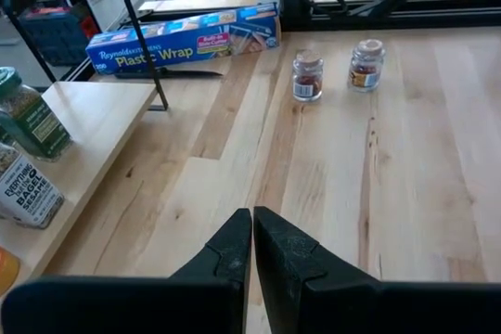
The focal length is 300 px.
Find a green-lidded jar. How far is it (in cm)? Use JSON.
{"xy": [19, 109], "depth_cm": 31.8}
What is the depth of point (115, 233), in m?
0.339
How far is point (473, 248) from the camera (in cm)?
26.3
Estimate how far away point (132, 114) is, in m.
0.402
